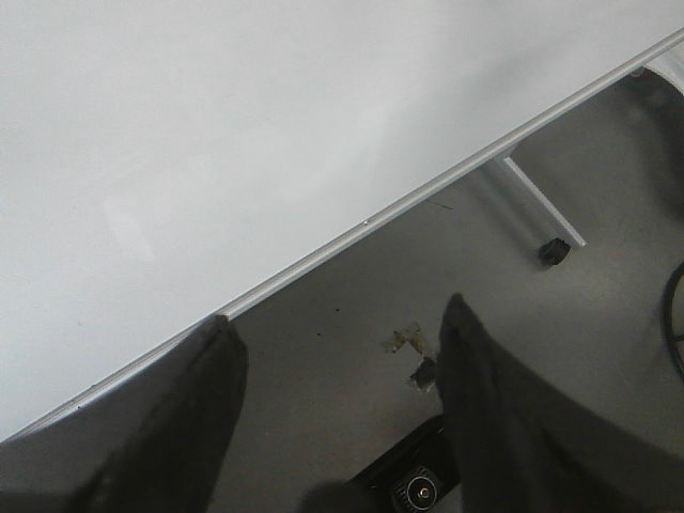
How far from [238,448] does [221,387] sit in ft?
3.283

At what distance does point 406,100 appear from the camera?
0.452 m

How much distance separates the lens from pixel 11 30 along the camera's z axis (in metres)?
0.270

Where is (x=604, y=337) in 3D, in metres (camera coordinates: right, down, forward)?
(0.600, 0.240, 1.212)

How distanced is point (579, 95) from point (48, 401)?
0.589 metres

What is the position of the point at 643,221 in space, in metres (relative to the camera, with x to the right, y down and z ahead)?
(0.767, -0.028, 1.347)

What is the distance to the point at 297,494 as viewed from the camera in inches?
39.23

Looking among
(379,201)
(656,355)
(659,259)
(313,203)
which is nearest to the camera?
(313,203)

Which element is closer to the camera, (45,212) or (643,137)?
(45,212)

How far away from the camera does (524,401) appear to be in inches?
3.20

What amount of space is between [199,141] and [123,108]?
0.177ft

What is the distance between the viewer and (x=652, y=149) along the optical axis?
1445 millimetres

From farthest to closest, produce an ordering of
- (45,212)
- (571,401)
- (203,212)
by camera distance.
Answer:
(203,212), (45,212), (571,401)

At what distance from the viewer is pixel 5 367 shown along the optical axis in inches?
14.04

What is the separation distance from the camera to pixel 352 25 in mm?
385

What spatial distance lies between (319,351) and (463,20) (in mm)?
809

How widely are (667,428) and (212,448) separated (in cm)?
133.2

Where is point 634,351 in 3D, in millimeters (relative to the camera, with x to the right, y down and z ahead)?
(667, 271, 1210)

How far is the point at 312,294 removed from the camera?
1158 mm

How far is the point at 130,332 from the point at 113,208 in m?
0.108

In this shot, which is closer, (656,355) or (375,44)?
(375,44)

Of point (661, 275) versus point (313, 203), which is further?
point (661, 275)

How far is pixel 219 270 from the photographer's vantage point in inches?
16.64
